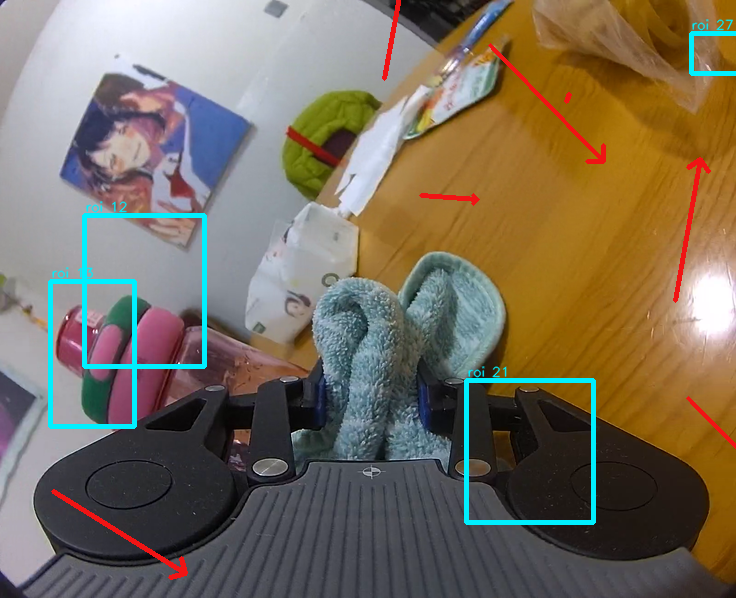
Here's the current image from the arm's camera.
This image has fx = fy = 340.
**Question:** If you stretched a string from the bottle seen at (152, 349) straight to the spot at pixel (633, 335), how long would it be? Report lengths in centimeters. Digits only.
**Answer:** 19.2

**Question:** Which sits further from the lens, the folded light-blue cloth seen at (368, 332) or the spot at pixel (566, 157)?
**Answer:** spot at pixel (566, 157)

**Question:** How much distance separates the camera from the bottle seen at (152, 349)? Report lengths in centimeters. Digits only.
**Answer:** 12.5

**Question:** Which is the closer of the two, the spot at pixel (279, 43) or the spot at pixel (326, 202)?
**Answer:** spot at pixel (326, 202)

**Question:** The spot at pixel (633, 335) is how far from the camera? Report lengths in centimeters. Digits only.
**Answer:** 9.7

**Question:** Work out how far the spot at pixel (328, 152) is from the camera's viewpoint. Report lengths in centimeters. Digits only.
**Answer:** 131.4

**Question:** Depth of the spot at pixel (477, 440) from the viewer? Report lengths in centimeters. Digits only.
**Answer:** 6.7

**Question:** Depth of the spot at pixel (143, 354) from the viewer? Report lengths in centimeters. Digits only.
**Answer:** 12.2

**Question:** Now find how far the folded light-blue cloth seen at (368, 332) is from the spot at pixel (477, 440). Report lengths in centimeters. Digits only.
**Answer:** 5.5

